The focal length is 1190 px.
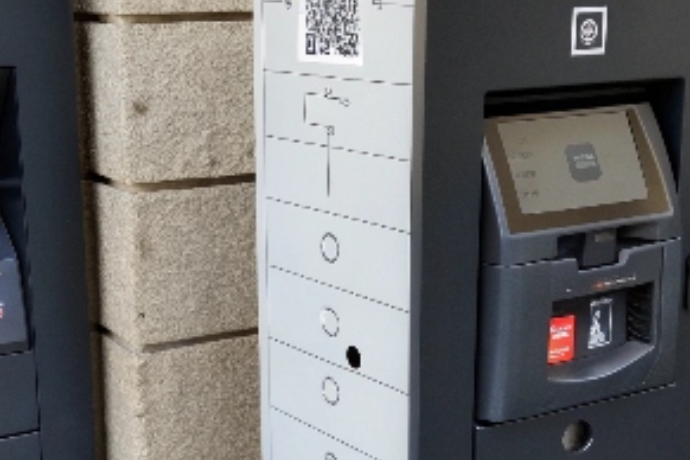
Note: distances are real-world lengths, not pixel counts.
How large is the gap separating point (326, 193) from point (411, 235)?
29cm

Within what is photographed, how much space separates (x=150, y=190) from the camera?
3.16 m

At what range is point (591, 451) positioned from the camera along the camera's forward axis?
2.41 m

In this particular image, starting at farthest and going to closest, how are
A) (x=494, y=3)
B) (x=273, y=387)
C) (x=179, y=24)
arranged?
(x=179, y=24) → (x=273, y=387) → (x=494, y=3)

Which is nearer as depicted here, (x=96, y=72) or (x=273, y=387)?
(x=273, y=387)

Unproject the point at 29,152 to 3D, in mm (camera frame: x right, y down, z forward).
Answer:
(-845, -207, 3155)

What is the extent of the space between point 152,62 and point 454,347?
1333 mm

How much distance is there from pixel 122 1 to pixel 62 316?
894 mm

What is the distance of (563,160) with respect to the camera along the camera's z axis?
224 cm

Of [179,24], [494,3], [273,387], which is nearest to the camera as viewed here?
[494,3]

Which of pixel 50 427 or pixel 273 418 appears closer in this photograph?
pixel 273 418

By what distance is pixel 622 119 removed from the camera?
235 centimetres

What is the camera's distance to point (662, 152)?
2.36 m

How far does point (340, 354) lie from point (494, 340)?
337 millimetres

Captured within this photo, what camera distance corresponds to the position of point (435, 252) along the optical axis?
6.98ft

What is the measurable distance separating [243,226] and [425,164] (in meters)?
1.31

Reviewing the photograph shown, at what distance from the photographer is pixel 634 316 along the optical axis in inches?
95.0

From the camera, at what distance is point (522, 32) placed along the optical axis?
216 centimetres

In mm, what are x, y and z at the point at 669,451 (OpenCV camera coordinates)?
(680, 465, 2544)

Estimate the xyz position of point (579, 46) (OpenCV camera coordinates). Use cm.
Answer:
(43, -34, 224)

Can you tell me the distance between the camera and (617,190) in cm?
229

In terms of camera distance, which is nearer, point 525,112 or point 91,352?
point 525,112

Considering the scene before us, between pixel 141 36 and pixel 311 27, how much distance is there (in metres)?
0.91
